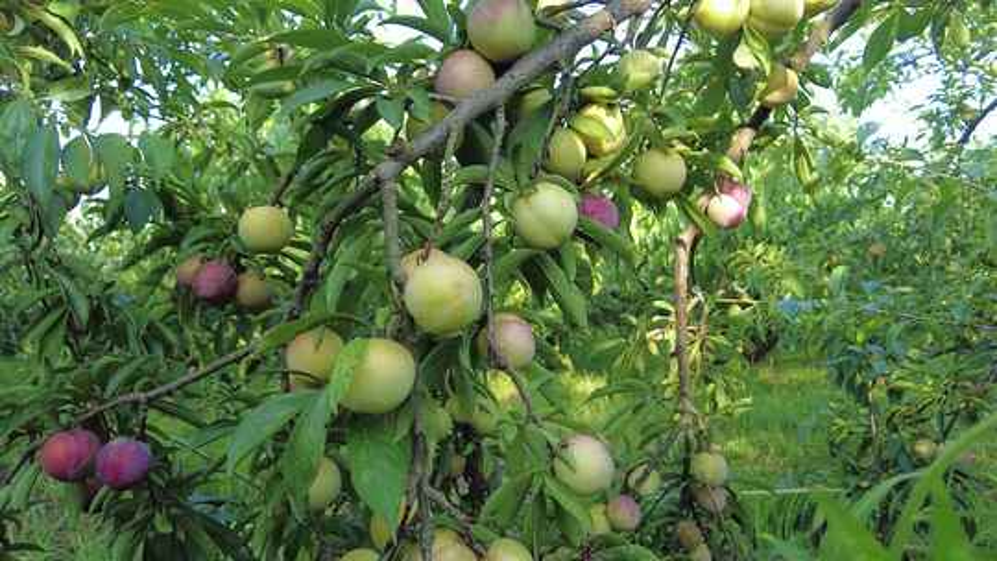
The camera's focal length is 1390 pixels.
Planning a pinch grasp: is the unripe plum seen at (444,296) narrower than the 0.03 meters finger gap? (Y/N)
N
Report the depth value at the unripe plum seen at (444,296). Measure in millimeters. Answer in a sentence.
The estimated depth of the unripe plum seen at (444,296) from the camera is 810 millimeters.
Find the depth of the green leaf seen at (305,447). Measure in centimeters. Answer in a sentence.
The green leaf seen at (305,447) sits 78.2 centimeters from the camera.
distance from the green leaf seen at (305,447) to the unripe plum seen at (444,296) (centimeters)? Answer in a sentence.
The unripe plum seen at (444,296) lies at a distance from the green leaf seen at (305,447) of about 11.8 centimeters.
